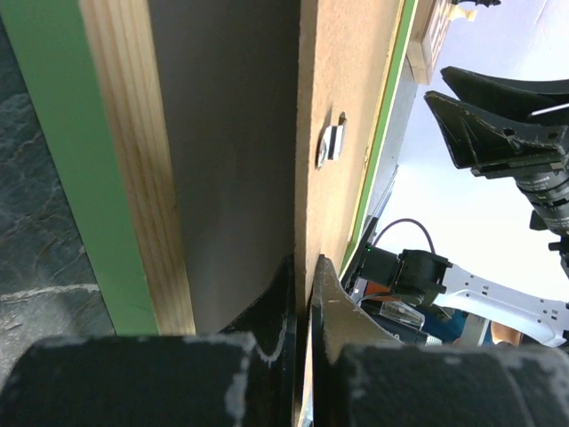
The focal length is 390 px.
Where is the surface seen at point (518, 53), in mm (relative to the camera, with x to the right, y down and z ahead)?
(426, -290, 669)

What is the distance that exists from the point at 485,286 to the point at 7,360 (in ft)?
2.170

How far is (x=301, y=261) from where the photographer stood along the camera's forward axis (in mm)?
104

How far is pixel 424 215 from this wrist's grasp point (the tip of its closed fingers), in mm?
855

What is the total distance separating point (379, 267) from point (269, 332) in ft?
2.033

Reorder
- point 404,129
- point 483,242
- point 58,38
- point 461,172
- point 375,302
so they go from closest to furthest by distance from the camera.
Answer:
point 58,38, point 404,129, point 461,172, point 483,242, point 375,302

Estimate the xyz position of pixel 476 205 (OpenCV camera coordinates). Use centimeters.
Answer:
(44.3, -2.0, 86.0)

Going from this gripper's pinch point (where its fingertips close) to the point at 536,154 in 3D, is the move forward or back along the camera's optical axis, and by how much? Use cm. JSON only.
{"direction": "forward", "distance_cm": 15.9}

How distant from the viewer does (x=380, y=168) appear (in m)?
0.612

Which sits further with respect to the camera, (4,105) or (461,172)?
(461,172)

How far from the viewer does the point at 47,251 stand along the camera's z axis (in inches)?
3.76

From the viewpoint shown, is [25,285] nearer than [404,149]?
Yes

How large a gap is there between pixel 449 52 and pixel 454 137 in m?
0.456

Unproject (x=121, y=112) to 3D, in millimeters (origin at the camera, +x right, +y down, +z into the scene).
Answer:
(-33, -20, 80)

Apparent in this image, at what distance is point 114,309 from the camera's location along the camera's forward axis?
0.120 metres

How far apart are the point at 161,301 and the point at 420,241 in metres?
0.942

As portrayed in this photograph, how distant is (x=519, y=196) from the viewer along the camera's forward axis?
0.804 m

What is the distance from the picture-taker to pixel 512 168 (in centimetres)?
33.4

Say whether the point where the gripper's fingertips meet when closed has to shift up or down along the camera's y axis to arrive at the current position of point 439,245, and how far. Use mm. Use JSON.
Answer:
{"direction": "down", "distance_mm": 61}

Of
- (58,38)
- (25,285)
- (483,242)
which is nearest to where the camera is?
(58,38)

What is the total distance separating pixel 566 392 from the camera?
30 millimetres

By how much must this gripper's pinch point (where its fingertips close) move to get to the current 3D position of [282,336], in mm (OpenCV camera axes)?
(-8, 6, -72)

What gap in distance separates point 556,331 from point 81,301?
660mm

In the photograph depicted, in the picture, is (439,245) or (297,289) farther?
(439,245)

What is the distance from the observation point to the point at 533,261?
34.10 inches

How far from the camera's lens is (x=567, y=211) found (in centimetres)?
35.3

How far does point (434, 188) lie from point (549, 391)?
3.017 ft
